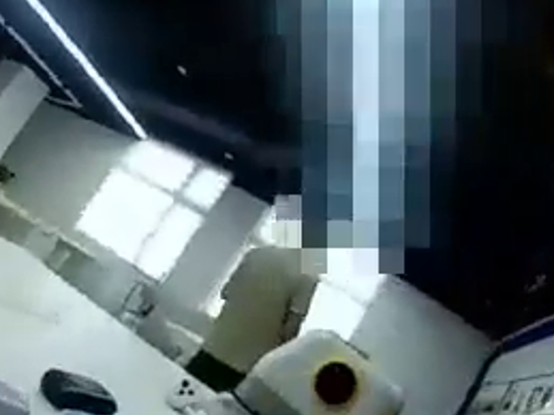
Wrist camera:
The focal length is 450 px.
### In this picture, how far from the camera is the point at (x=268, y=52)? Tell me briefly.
Looks like 3.10 m.

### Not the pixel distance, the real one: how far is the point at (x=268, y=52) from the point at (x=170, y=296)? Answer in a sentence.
I get 2.98 m.

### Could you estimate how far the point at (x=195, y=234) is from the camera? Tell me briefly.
5.14 m.

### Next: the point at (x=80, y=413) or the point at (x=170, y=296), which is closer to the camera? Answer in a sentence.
The point at (x=80, y=413) is nearer.

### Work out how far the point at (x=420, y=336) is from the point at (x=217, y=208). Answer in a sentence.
It comes to 2.74 m.

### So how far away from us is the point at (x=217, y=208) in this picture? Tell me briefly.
Approximately 5.26 m.

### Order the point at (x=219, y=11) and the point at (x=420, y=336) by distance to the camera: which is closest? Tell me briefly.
the point at (x=219, y=11)

